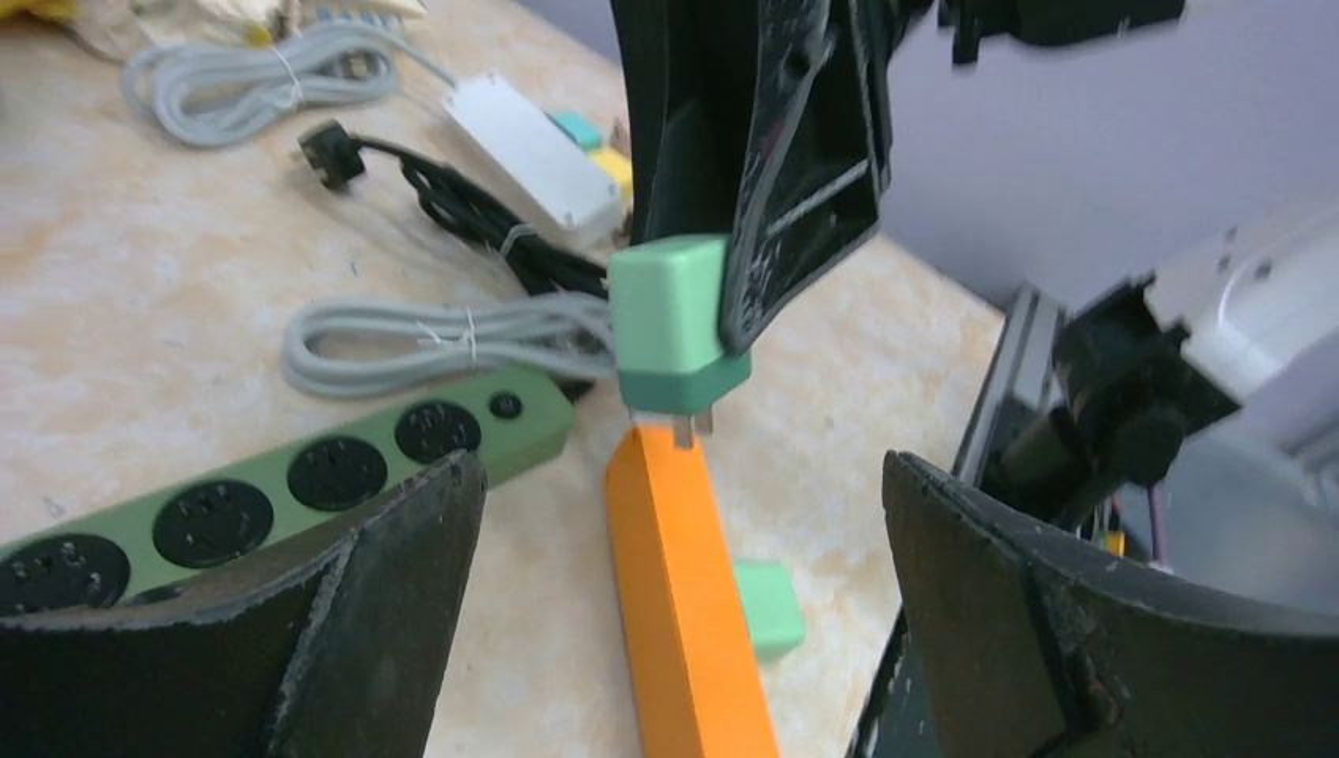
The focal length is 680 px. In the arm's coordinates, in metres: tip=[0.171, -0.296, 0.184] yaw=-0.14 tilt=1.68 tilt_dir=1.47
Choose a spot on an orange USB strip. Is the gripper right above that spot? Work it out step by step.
Orange USB strip: pixel (705, 719)
Spot straight below the gripper: (534, 736)
Gap right in the picture ≈ 0.051 m
Gap up in the picture ≈ -0.005 m (measured parallel to the ground, though from here the point appears above the landing spot)
Picture right, in the arm's axes = (cos(yaw), sin(yaw)) = (cos(-0.14), sin(-0.14)) = (0.990, -0.140)
Picture up, in the arm's axes = (-sin(yaw), cos(yaw)) = (0.140, 0.990)
Move = gap right × picture right + gap up × picture up = 0.051 × (0.990, -0.140) + (-0.005) × (0.140, 0.990) = (0.050, -0.012) m
Target = tip + move = (0.171, -0.296) + (0.050, -0.012) = (0.221, -0.308) m
Length of the move = √(0.050² + (-0.012)²) = 0.051 m
Lined up (within 0.02 m)? 0.051 ≥ 0.02, so no
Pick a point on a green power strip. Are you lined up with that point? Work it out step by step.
Green power strip: pixel (114, 556)
Spot straight below the gripper: (534, 736)
Gap right in the picture ≈ -0.152 m
Gap up in the picture ≈ 0.026 m
Picture right, in the arm's axes = (cos(yaw), sin(yaw)) = (cos(-0.14), sin(-0.14)) = (0.990, -0.140)
Picture up, in the arm's axes = (-sin(yaw), cos(yaw)) = (0.140, 0.990)
Move = gap right × picture right + gap up × picture up = -0.152 × (0.990, -0.140) + 0.026 × (0.140, 0.990) = (-0.147, 0.047) m
Target = tip + move = (0.171, -0.296) + (-0.147, 0.047) = (0.024, -0.249) m
Length of the move = √((-0.147)² + 0.047²) = 0.154 m
Lined up (within 0.02 m)? 0.154 ≥ 0.02, so no
